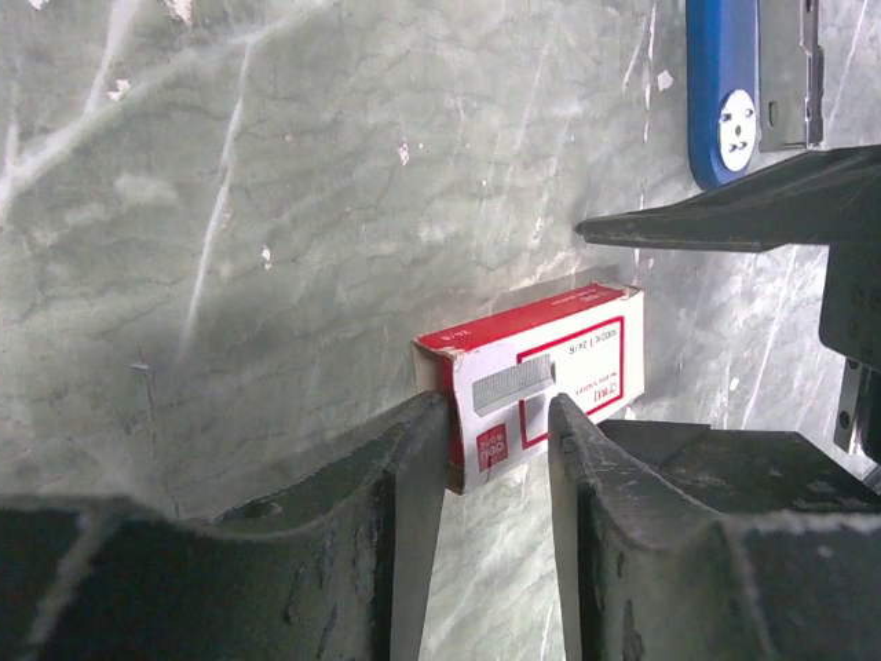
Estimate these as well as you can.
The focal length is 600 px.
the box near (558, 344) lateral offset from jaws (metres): 0.017 to the right
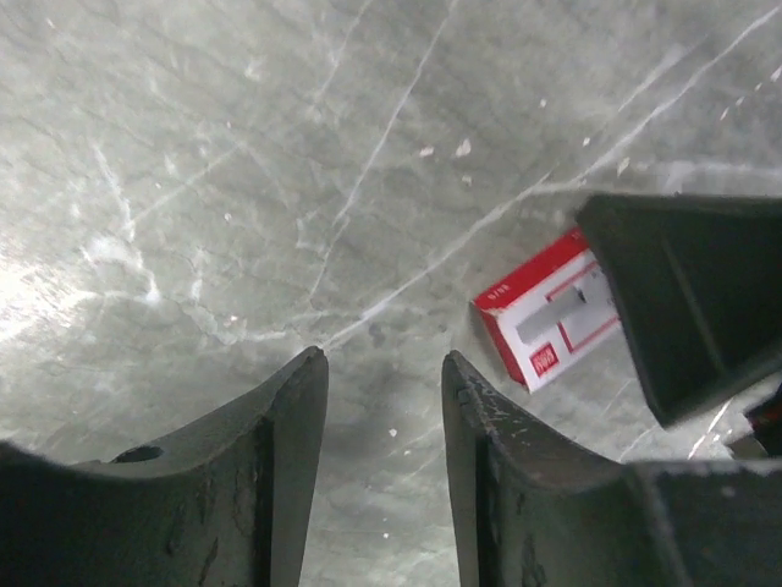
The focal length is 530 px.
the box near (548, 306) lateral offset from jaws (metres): 0.057 to the right
